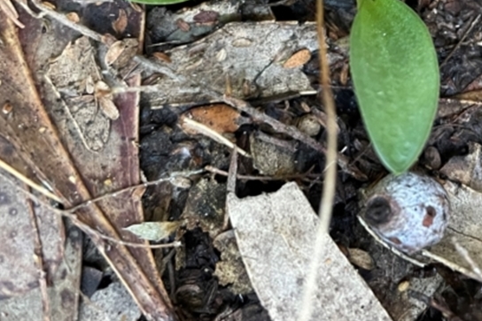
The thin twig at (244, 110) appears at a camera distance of 11 cm.
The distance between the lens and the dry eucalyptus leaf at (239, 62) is 11 cm.
